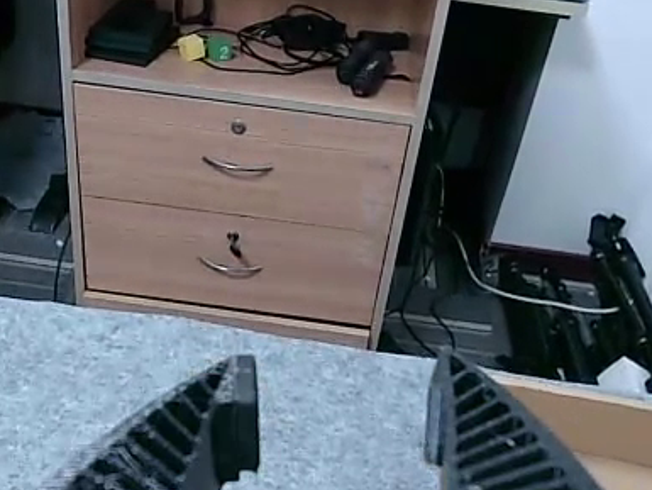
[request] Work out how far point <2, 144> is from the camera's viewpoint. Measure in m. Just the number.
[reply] 1.765
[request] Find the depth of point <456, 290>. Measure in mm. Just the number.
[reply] 1566
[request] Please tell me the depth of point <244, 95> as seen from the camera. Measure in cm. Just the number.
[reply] 111.9
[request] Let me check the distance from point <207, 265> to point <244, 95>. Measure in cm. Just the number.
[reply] 30.6
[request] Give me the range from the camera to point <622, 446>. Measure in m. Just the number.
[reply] 0.424
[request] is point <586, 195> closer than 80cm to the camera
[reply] no
